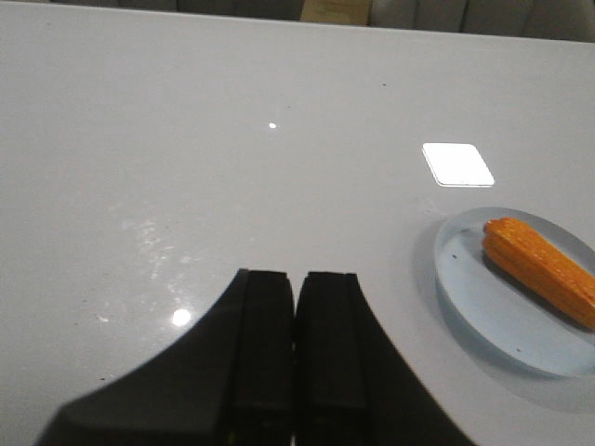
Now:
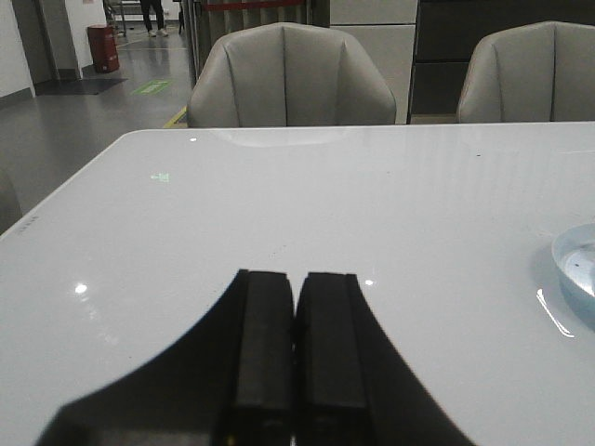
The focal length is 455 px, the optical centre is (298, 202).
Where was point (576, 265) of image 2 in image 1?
[454, 256]
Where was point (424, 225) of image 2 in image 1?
[321, 195]
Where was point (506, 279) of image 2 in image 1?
[389, 274]
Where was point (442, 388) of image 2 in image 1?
hidden
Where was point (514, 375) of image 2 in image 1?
hidden
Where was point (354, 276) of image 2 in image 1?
on the gripper
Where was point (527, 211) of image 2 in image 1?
[422, 176]
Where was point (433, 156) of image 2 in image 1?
[342, 83]
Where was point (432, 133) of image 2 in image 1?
[345, 43]
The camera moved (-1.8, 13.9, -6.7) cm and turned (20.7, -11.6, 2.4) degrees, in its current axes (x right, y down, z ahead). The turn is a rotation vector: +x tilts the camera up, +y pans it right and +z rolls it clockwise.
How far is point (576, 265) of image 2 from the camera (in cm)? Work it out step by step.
In image 1: (454, 256)
Lens distortion: small
Without the rotation = (454, 256) rotated by (-20.7, 11.6, -2.4) degrees = (602, 445)
Disparity in y = 445 - 265 = 180 px
Pixels from centre = 445 - 202 = 243 px
Depth = (focal length * move down - pixels from centre * move ahead) / disparity = (455 * 13.9 - 243 * (-6.7)) / 180 = (6324.5 - (-1628.1)) / 180 = 7952.6 / 180 = 44.2 cm
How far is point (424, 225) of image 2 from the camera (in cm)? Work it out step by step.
In image 1: (321, 195)
Lens distortion: small
Without the rotation = (321, 195) rotated by (-20.7, 11.6, -2.4) degrees = (425, 366)
Disparity in y = 366 - 225 = 141 px
Pixels from centre = 366 - 202 = 164 px
Depth = (focal length * move down - pixels from centre * move ahead) / disparity = (455 * 13.9 - 164 * (-6.7)) / 141 = (6324.5 - (-1098.8)) / 141 = 7423.3 / 141 = 52.6 cm
